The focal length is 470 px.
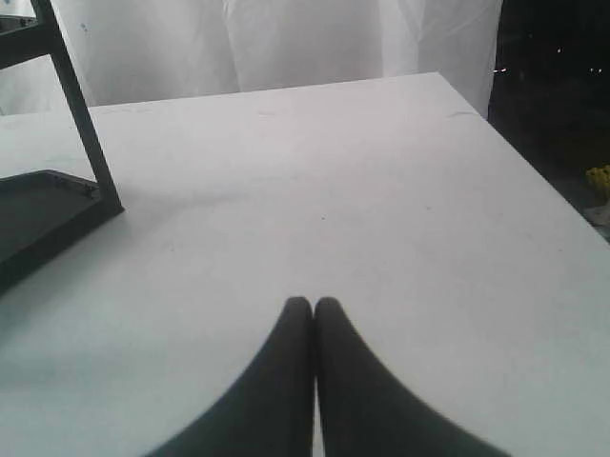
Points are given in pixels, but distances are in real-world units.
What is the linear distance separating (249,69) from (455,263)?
1.818ft

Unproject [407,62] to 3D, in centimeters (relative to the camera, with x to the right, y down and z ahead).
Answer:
(18.0, -25.7, 82.0)

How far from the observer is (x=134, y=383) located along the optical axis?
293 mm

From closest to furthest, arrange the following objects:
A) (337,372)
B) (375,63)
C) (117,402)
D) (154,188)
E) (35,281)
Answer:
(337,372), (117,402), (35,281), (154,188), (375,63)

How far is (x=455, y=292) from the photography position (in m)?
0.348

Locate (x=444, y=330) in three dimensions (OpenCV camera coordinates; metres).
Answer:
(0.095, 0.082, 0.318)

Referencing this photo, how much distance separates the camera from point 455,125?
1.938 feet

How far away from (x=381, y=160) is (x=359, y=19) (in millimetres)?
358

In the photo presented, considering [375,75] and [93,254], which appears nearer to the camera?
[93,254]

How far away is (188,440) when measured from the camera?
0.061m

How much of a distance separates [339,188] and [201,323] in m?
0.206

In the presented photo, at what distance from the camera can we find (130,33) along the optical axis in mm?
759

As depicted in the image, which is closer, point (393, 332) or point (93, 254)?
point (393, 332)

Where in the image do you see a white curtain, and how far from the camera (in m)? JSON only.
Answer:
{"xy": [286, 48], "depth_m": 0.787}

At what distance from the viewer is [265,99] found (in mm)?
686

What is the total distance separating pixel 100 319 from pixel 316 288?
0.514 ft

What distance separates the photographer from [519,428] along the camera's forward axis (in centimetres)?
26.0

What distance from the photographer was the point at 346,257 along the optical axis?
386 millimetres
